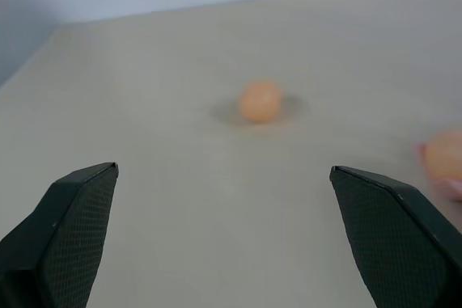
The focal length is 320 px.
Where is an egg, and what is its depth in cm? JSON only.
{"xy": [261, 97], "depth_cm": 30.0}
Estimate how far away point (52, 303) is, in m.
0.060
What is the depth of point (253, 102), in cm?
30.1
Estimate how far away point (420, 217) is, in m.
0.066
